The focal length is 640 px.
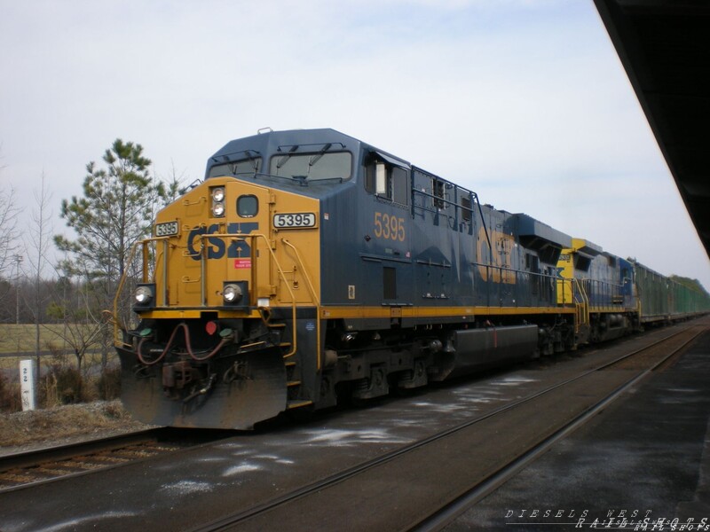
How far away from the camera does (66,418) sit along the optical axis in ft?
27.8

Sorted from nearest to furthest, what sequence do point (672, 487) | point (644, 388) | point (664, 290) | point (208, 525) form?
point (208, 525) < point (672, 487) < point (644, 388) < point (664, 290)

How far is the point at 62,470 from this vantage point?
6098mm

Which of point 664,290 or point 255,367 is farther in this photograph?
point 664,290

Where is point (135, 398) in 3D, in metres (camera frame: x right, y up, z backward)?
(-2.66, -1.61, -7.80)

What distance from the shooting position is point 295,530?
4.32 m

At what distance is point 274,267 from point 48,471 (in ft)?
10.9

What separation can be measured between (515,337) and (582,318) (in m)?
7.08

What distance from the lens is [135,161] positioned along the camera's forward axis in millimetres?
15836

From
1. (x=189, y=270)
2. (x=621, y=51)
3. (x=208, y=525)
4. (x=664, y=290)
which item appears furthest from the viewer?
(x=664, y=290)

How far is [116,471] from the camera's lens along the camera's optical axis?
6.01 meters

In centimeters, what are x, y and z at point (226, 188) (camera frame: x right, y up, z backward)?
(-163, 99, -820)

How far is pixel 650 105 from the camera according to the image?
855cm

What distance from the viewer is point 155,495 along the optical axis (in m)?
5.20

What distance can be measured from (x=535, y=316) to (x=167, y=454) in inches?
498

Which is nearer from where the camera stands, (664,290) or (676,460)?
(676,460)

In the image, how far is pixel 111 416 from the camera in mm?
9070

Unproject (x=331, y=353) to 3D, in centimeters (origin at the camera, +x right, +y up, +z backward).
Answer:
(-29, -110, -809)

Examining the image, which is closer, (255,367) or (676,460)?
(676,460)

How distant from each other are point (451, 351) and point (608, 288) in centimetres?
1605

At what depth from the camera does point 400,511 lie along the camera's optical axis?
472 cm

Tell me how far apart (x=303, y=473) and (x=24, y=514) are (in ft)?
7.35

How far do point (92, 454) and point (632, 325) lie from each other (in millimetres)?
28952
